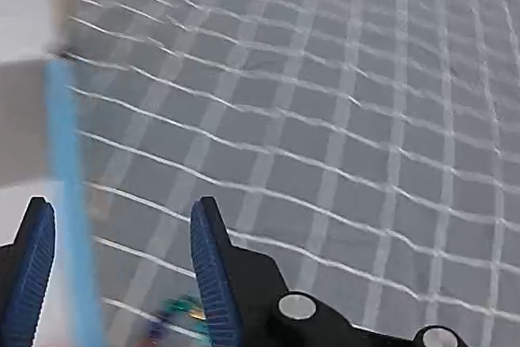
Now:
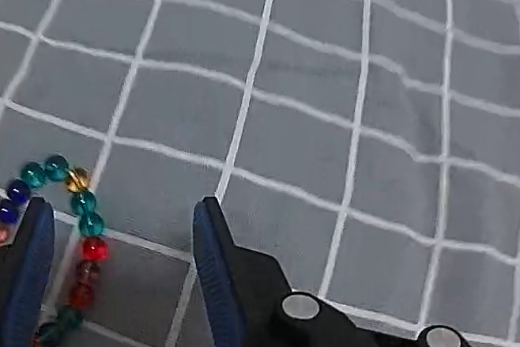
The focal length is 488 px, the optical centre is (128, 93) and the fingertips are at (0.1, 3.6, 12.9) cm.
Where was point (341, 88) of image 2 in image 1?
[369, 253]
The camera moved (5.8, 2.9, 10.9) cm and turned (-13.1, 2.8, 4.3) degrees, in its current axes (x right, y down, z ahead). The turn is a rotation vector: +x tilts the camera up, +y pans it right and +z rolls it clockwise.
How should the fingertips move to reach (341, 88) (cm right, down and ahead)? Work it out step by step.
Same point in image 1: (369, 253)
Lens distortion: too large to triangulate
Depth ≈ 19.8 cm
Right of the camera ≈ 9.3 cm
Down from the camera ≈ -0.2 cm
Offset = (right, down, depth) − fingertips = (9.3, -0.2, 19.8) − (0.1, 3.6, 12.9) = (9.2, -3.8, 6.9) cm
Between the fingers? no
